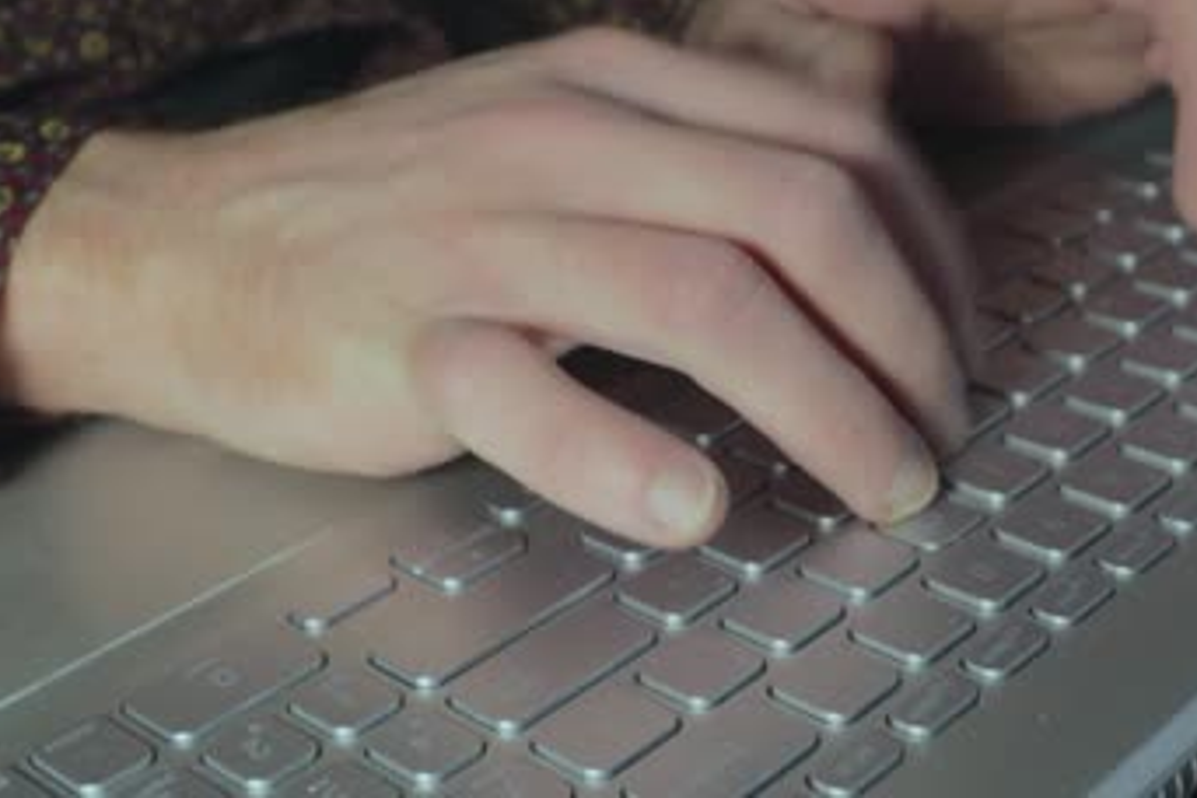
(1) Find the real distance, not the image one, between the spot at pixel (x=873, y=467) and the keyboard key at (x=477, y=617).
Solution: A straight line from the spot at pixel (x=873, y=467) to the keyboard key at (x=477, y=617) would be 5.5 cm long.
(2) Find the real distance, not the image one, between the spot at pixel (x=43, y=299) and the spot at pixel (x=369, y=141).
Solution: A straight line from the spot at pixel (x=43, y=299) to the spot at pixel (x=369, y=141) would be 5.4 cm long.
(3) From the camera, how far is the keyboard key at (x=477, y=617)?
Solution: Looking through the camera, the keyboard key at (x=477, y=617) is about 36.0 cm away.
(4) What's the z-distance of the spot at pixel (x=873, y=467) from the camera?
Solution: From the look of it, the spot at pixel (x=873, y=467) is 37.3 cm from the camera.
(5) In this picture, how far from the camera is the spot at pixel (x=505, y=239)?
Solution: The depth at the spot at pixel (x=505, y=239) is 38.4 cm.
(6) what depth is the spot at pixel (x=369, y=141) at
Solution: The range from the camera to the spot at pixel (x=369, y=141) is 40.9 cm.
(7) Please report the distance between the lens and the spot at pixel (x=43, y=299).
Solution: In this image, the depth of the spot at pixel (x=43, y=299) is roughly 41.8 cm.
